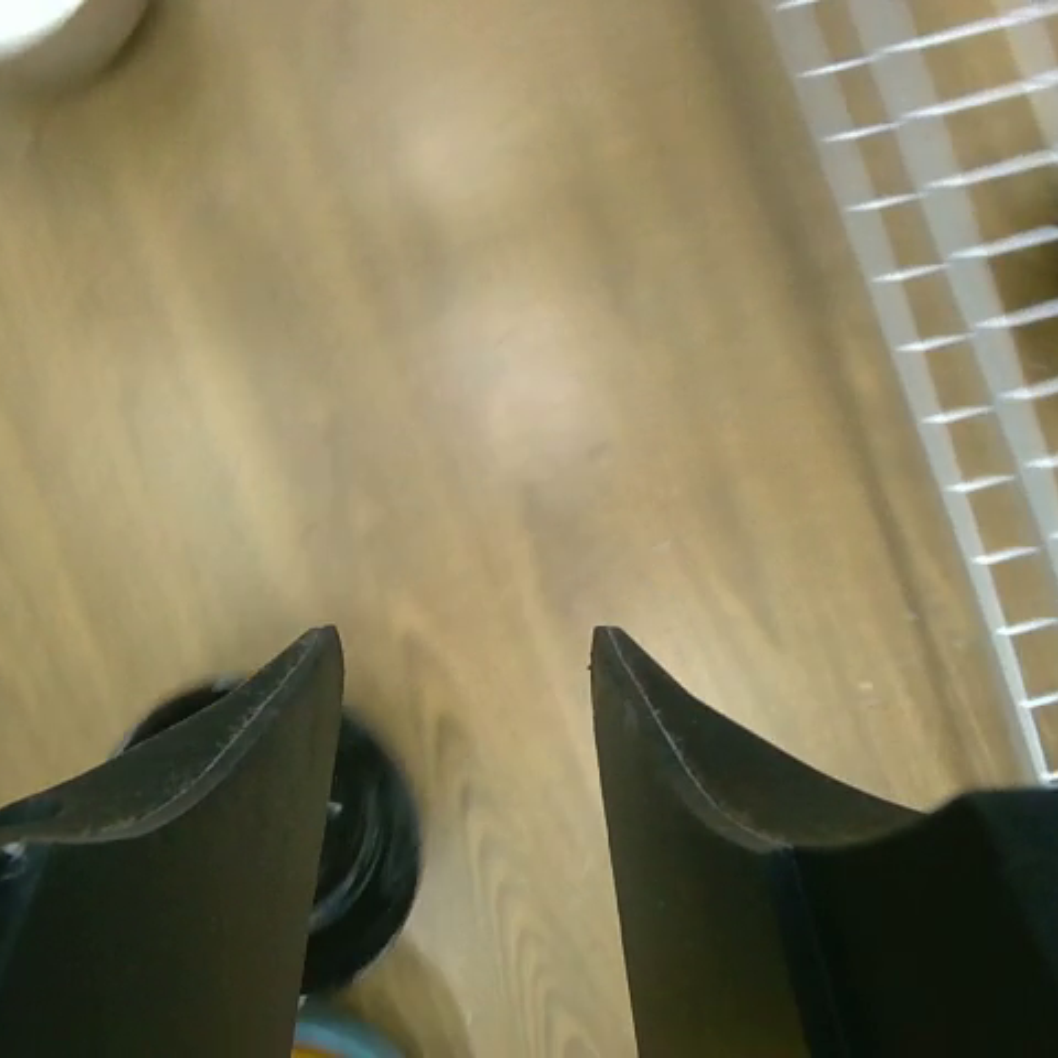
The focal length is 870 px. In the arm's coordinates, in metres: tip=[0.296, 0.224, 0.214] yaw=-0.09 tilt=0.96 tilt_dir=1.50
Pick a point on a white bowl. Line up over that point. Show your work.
White bowl: pixel (31, 38)
Where the gripper would land: (503, 625)
Gap right in the picture ≈ -0.165 m
Gap up in the picture ≈ 0.214 m
Picture right, in the arm's axes = (cos(yaw), sin(yaw)) = (cos(-0.09), sin(-0.09)) = (0.996, -0.090)
Picture up, in the arm's axes = (-sin(yaw), cos(yaw)) = (0.090, 0.996)
Move = gap right · picture right + gap up · picture up = -0.165 · (0.996, -0.090) + 0.214 · (0.090, 0.996) = (-0.145, 0.228) m
Goal = tip + move = (0.296, 0.224) + (-0.145, 0.228) = (0.151, 0.452) m
Distance to move = √((-0.145)² + 0.228²) = 0.270 m
Lined up already (within 0.02 m)? 0.270 ≥ 0.02, so no
